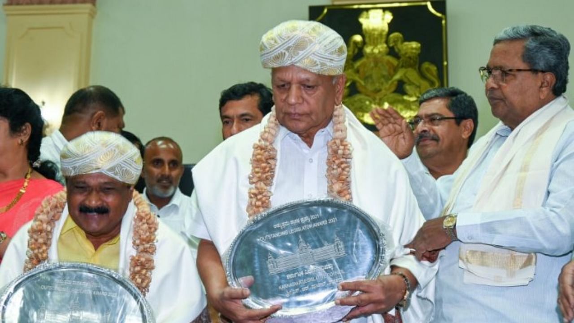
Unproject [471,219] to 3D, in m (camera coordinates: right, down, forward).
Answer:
(0.73, 0.23, 3.39)

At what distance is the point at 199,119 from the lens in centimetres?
966

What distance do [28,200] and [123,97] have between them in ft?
18.6

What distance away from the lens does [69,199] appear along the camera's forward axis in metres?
3.55

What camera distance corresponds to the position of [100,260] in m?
3.61

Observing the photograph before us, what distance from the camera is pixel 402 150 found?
12.3ft

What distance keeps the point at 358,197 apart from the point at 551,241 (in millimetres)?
758

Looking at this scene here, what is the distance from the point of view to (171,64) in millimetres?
9719

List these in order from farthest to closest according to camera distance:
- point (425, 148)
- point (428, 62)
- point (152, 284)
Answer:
point (428, 62), point (425, 148), point (152, 284)

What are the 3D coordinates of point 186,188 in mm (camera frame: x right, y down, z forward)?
(-921, 249, 7867)

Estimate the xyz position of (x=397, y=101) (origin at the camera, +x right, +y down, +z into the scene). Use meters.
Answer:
(1.18, -0.64, 9.14)

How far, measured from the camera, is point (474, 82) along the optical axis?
915 cm

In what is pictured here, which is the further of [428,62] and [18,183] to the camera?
[428,62]

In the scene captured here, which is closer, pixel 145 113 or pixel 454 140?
pixel 454 140

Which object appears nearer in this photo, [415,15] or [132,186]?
[132,186]

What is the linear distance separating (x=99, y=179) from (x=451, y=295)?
1.54 meters

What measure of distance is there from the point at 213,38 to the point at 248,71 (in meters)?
0.58

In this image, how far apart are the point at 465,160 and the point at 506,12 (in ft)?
18.2

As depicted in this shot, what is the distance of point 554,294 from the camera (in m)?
3.41

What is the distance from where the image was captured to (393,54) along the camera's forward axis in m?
9.22

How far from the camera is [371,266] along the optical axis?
295cm

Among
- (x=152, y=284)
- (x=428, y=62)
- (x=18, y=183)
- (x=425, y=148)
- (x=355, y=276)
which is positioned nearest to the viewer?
(x=355, y=276)

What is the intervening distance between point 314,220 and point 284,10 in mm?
6909
